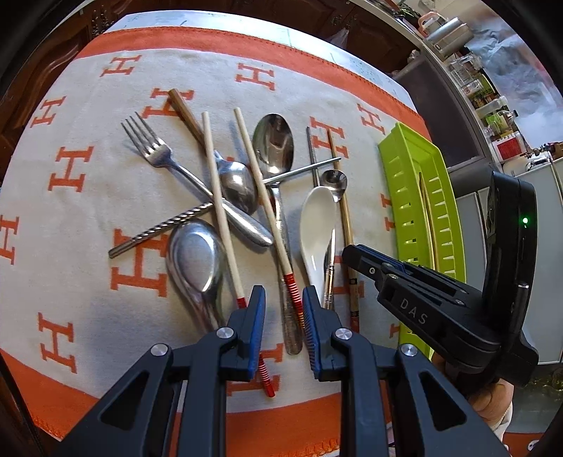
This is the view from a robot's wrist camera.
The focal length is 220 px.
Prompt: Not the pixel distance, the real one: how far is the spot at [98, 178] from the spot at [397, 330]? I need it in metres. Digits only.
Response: 0.338

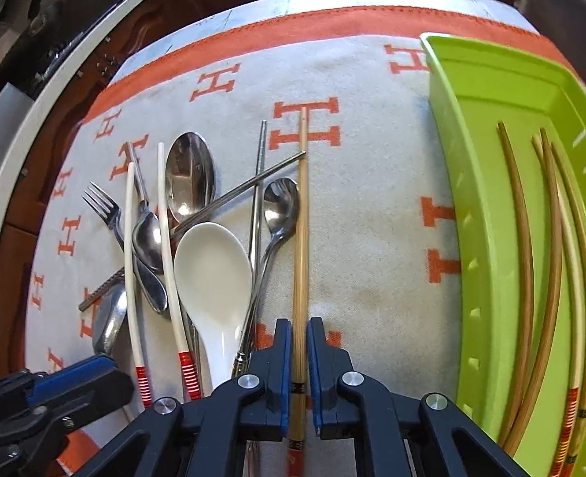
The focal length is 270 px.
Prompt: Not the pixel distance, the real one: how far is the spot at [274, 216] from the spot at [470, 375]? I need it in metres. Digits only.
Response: 0.122

